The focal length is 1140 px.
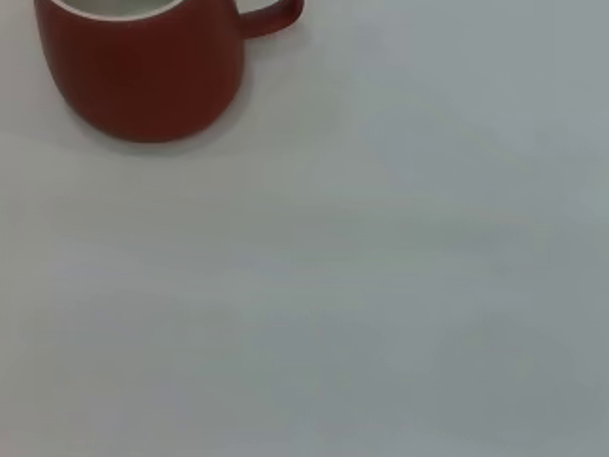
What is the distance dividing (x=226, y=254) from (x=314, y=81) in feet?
0.350

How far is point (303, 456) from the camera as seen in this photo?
0.477 meters

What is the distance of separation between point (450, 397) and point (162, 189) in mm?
171

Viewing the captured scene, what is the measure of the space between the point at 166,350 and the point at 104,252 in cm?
6.0

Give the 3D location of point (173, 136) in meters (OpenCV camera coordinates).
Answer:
(-0.062, -0.044, 0.563)

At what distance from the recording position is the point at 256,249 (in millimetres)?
531

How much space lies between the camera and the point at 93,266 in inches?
20.94

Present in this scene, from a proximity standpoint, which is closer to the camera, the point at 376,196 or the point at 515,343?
the point at 515,343

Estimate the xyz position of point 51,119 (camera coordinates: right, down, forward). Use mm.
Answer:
(-122, -53, 577)

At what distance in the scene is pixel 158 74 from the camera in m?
0.529

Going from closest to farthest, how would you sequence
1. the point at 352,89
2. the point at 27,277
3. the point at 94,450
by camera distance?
the point at 94,450
the point at 27,277
the point at 352,89

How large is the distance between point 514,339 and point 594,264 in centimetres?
5.5

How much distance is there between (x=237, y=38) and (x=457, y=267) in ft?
0.510

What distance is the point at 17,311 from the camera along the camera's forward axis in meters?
0.523

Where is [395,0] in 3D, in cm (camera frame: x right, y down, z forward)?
(4.8, -11.9, 60.3)

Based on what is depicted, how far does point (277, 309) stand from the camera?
514 millimetres

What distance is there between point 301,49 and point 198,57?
75 mm

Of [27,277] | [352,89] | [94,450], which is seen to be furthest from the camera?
[352,89]

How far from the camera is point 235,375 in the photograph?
1.635 ft

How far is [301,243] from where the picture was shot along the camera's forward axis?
53.1 centimetres

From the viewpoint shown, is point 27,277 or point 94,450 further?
point 27,277

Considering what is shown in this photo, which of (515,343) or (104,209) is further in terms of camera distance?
(104,209)

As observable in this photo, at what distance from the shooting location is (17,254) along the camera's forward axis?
1.766 feet
